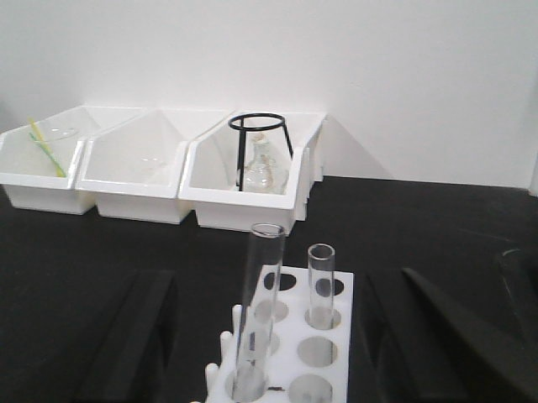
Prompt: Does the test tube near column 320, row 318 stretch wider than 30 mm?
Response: no

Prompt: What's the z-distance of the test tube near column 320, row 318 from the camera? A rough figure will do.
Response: ~256 mm

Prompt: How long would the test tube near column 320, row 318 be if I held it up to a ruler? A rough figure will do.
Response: ~54 mm

